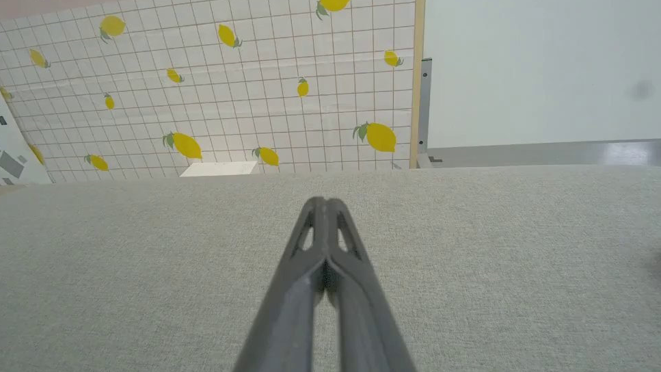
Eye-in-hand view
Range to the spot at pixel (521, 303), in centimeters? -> 25.4 cm.
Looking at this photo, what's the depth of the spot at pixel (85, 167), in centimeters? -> 112.0 cm.
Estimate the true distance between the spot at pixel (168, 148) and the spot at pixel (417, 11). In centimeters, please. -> 81.8 cm.
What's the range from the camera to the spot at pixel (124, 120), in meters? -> 1.007 m.
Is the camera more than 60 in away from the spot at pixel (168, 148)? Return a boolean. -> False
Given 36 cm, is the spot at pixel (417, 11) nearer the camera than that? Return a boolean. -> False
